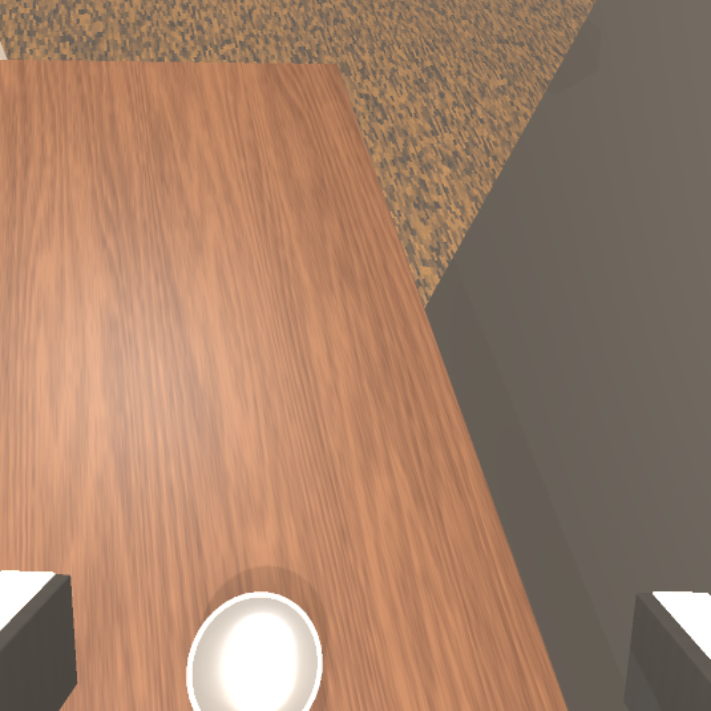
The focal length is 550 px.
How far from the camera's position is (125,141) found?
519 mm

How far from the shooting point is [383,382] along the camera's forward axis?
452 millimetres

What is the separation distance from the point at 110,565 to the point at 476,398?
0.834 meters

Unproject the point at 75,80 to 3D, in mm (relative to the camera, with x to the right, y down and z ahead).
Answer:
(-281, -275, 544)

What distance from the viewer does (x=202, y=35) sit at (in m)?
1.818

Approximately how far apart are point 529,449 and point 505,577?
56.6 centimetres

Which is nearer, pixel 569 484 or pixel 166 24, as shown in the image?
pixel 569 484

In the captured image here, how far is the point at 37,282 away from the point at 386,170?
1.395 metres

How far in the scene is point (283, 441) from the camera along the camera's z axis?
0.412m

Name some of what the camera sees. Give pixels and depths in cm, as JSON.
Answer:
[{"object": "bowl", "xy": [254, 662], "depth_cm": 33.9}]

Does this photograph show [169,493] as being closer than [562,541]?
Yes

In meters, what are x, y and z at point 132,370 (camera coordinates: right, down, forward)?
(-0.170, 0.011, 0.415)

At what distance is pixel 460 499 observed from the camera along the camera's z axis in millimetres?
418

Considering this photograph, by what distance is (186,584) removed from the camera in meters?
0.355

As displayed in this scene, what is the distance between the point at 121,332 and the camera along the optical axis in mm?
428

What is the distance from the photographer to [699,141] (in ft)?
1.834

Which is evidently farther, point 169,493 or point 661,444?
point 661,444

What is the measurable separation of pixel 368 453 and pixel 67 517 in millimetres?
211
